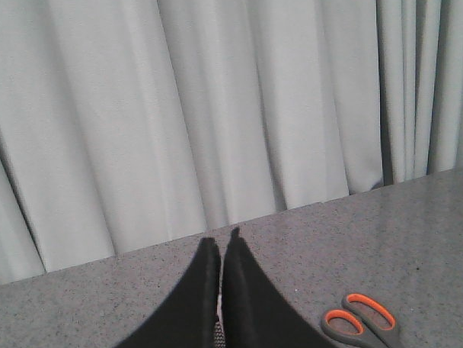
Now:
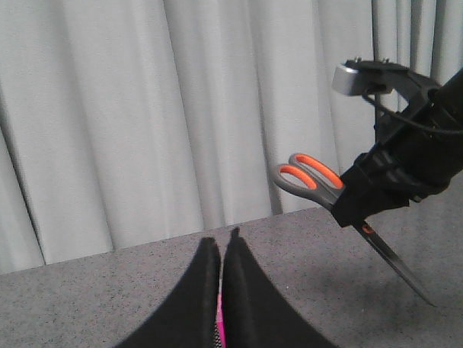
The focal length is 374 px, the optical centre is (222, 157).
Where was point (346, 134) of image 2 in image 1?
[350, 126]
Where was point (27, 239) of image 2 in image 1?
[26, 248]
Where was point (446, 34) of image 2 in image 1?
[451, 18]
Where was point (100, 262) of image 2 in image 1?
[102, 268]
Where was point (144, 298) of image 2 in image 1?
[148, 305]
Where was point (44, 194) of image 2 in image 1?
[41, 202]
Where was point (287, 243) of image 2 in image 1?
[293, 242]
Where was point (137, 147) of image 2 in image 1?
[135, 149]
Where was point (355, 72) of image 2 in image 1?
moved
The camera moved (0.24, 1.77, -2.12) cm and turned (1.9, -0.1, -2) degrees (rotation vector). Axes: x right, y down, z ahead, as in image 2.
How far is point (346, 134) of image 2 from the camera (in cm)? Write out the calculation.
In image 1: (350, 126)
Lens distortion: small
With the camera's turn undone = (350, 126) rotated by (-1.9, 0.1, 2) degrees = (351, 143)
Disparity in y = 143 − 134 = 9 px, too small to triangulate
Depth ≈ 75.4 cm
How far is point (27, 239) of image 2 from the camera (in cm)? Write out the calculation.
In image 1: (26, 248)
Lens distortion: small
With the camera's turn undone = (26, 248) rotated by (-1.9, 0.1, 2) degrees = (22, 254)
Disparity in y = 254 − 239 = 15 px
Pixels from centre = 254 − 157 = 97 px
Depth = (focal length × move down − pixels from centre × move ahead) ÷ disparity = (374 × 1.77 − 97 × (-2.12)) ÷ 15 = (661.98 − (-205.64)) ÷ 15 = 867.62 ÷ 15 = 57.8 cm
